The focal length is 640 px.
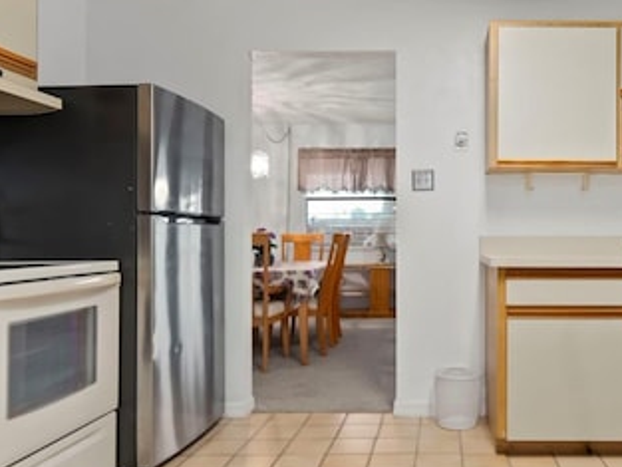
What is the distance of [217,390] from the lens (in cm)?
326

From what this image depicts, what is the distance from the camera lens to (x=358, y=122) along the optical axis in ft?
25.0

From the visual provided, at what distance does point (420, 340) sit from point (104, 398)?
156cm

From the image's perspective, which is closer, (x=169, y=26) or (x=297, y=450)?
(x=297, y=450)

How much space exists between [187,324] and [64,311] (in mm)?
694

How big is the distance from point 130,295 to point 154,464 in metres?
0.69

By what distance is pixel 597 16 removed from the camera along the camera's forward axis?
10.3 ft

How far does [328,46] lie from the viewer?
133 inches

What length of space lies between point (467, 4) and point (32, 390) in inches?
104

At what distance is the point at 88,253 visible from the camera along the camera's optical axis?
2.66m

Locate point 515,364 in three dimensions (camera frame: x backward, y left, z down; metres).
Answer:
(-2.70, -0.90, 0.57)

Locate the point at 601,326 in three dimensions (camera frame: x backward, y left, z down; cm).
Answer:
(-264, -126, 41)

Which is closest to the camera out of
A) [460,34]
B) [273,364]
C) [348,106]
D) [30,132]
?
[30,132]

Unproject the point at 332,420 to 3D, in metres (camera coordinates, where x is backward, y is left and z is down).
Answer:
(-3.33, -0.13, 0.96)

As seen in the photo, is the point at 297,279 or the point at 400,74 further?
the point at 297,279

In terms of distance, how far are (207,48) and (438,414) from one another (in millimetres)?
2259

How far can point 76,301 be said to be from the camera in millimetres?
2358

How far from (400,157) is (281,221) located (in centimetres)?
464

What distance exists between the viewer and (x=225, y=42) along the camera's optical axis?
3.46 metres

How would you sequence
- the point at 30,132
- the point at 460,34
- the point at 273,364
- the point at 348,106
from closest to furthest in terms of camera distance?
the point at 30,132, the point at 460,34, the point at 273,364, the point at 348,106

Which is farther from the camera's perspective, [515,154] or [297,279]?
[297,279]

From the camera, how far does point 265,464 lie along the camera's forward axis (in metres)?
2.76

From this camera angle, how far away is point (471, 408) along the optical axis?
310 cm
